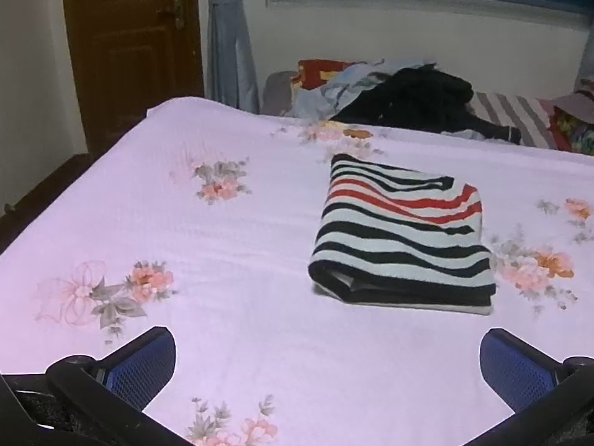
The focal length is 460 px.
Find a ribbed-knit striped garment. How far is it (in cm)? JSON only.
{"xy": [400, 235], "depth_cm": 56.0}
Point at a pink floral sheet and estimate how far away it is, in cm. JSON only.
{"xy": [190, 232], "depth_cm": 62.4}
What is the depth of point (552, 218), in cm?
68.5
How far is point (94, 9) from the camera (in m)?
2.115
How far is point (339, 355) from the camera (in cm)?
46.2
